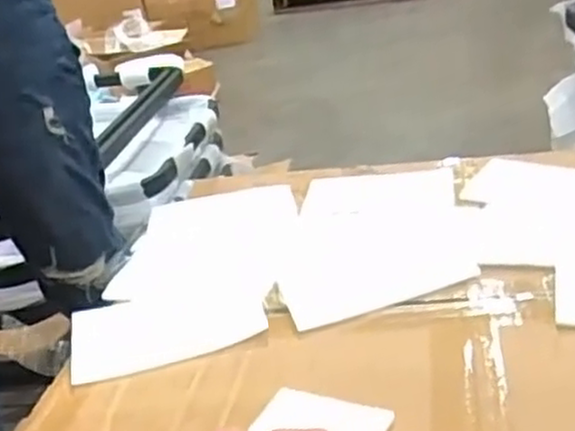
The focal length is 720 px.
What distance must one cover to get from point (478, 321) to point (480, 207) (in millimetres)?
170

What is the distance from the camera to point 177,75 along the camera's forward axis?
2.022m

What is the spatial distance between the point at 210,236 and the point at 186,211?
0.069 m

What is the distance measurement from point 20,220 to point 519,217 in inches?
24.64

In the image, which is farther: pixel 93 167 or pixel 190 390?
pixel 93 167

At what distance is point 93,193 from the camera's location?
0.941m

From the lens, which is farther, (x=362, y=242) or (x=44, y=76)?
(x=44, y=76)

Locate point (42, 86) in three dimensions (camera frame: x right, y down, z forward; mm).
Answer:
(-283, -149, 840)

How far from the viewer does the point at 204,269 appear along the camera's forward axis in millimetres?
627

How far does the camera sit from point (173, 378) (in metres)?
0.514

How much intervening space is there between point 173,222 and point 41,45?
282 millimetres

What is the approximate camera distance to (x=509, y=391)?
433 mm

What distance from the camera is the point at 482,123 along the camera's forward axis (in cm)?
228.2

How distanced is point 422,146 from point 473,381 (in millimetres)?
1918

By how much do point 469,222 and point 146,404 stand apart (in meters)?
0.314

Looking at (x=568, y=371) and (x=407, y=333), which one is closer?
(x=568, y=371)

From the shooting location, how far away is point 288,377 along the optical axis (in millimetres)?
486

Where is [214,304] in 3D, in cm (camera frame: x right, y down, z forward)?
(-5.8, 7.1, 57.7)

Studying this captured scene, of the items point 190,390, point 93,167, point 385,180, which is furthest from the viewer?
point 93,167

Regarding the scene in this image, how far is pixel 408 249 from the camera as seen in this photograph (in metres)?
0.611

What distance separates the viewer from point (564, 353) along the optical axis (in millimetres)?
449

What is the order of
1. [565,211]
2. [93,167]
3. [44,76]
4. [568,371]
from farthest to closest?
[93,167] → [44,76] → [565,211] → [568,371]

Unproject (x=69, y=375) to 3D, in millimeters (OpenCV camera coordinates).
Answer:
(-156, 114, 521)
